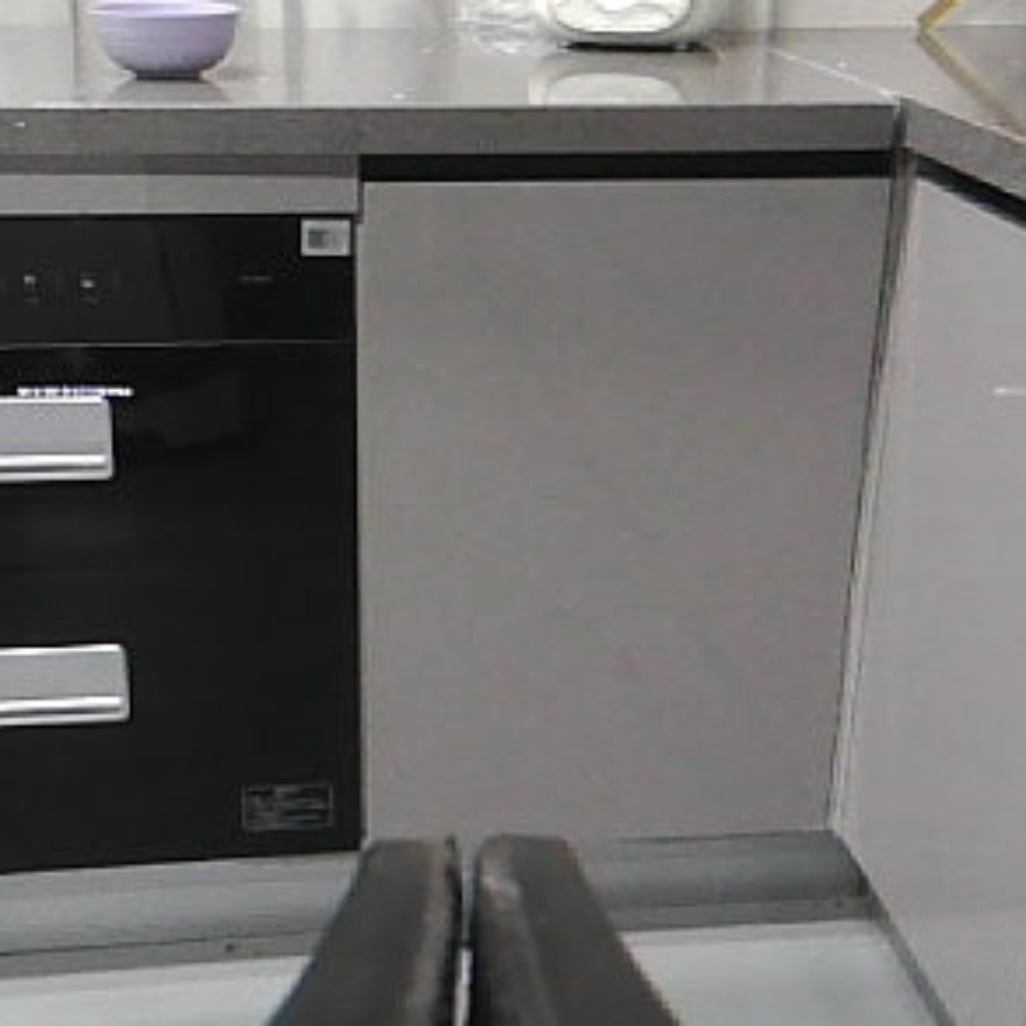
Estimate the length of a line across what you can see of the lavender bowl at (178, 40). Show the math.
Physical size ≈ 11.3 cm
Edge pixels: (99, 40), (232, 40)
Apparent size = 232 - 99 = 133 px
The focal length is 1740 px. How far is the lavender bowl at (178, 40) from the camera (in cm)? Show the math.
Depth = focal length × physical size / apparent size = 1740 × 11.3 / 133 = 147.8 cm
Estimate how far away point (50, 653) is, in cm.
157.3
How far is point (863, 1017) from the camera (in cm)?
163.0
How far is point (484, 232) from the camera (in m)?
1.469
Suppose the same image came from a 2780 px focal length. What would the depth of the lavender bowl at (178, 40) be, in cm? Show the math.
Depth = focal length × physical size / apparent size = 2780 × 11.3 / 133 = 236.2 cm
